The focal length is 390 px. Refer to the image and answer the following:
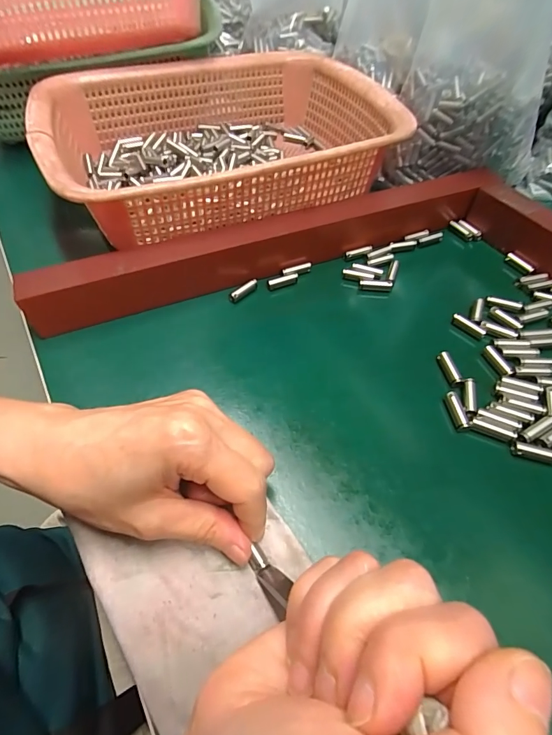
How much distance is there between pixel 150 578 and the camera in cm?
17.9

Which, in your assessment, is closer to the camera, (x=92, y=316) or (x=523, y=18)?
(x=92, y=316)

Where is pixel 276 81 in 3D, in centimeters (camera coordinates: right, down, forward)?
(0.1, -31.1, 41.8)

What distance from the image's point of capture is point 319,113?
0.425 metres

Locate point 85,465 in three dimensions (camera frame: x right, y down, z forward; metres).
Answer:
(-0.078, 0.040, 0.158)

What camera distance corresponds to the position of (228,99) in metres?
0.418

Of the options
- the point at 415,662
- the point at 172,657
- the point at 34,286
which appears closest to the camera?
the point at 415,662

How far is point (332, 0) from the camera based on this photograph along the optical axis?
0.400m

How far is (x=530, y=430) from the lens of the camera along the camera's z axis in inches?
8.89

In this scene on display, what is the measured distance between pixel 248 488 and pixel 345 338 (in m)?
0.669

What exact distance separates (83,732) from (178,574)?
151 mm

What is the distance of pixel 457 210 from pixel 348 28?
9.45 inches

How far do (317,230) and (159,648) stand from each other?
0.905 feet

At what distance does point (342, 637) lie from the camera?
10.7 centimetres

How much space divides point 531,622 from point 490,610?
0.148 feet

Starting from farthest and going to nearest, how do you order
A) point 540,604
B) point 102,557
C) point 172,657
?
point 540,604 > point 102,557 > point 172,657

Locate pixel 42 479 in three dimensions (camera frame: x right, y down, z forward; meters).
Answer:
(-0.098, 0.047, 0.162)

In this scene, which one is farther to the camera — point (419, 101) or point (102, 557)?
point (419, 101)

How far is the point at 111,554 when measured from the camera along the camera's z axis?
0.183 metres

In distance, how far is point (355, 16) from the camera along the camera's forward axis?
39.4cm

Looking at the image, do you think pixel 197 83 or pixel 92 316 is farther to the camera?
pixel 197 83

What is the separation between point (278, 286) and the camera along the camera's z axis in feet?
0.997

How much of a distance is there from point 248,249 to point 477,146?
225 mm
